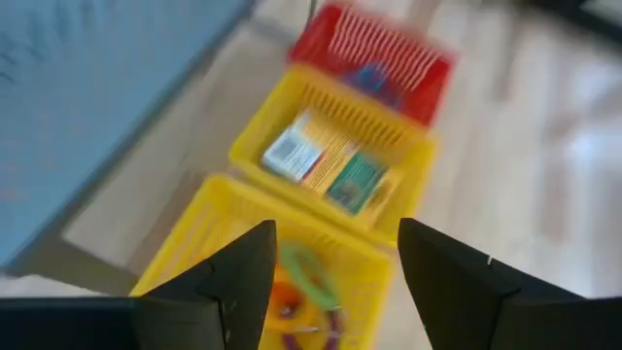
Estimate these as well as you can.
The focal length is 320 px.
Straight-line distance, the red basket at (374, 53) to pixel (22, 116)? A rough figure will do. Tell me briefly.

Close to 0.36 m.

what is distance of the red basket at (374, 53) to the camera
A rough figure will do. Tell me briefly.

That's 0.36 m.

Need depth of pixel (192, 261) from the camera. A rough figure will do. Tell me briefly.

0.25 m or so.

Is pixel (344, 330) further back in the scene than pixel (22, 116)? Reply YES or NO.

NO

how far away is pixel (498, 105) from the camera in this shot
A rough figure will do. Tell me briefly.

About 0.39 m.

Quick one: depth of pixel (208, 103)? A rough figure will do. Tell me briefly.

Estimated at 0.32 m.

